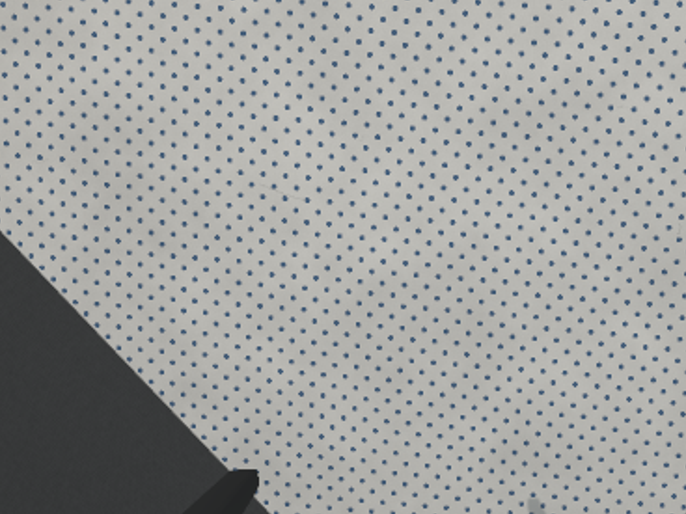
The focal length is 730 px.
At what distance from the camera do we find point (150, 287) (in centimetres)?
45.0

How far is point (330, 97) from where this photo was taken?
40.2 centimetres

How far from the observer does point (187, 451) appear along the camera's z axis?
1461mm

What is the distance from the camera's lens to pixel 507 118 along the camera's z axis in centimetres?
37.8

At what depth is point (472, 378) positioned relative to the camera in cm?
41.0
